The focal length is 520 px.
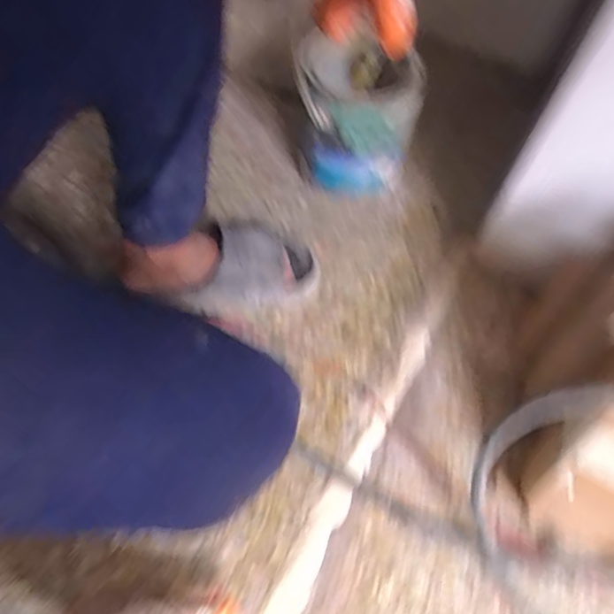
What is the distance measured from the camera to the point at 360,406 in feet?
2.149

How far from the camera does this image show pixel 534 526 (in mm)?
573

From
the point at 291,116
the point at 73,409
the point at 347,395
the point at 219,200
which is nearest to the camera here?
the point at 73,409

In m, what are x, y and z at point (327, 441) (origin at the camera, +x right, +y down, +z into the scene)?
(0.026, 0.165, 0.632)

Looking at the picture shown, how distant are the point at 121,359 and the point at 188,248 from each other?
12.97 inches

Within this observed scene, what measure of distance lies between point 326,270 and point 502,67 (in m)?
0.549

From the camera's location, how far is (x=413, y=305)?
0.730 metres

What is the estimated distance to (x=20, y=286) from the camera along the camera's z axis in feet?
1.160

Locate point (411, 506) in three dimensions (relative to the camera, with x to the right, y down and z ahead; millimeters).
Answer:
(121, 230, 593)

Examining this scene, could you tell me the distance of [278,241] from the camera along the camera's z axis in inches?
28.68

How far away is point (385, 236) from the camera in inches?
31.27

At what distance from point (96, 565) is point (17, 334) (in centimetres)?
34.1

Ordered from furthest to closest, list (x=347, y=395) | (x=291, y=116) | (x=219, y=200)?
1. (x=291, y=116)
2. (x=219, y=200)
3. (x=347, y=395)

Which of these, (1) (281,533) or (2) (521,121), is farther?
(2) (521,121)

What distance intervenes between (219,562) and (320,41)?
68.7 centimetres

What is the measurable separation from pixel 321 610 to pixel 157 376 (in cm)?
34.9

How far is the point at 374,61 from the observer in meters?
0.717

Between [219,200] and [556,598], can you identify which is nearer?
[556,598]

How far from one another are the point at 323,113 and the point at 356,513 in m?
0.503

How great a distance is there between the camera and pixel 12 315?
0.338 meters

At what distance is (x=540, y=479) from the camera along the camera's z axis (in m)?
0.550

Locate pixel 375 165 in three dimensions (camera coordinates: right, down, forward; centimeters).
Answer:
(10.1, -20.7, 75.7)

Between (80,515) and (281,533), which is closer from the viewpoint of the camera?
(80,515)
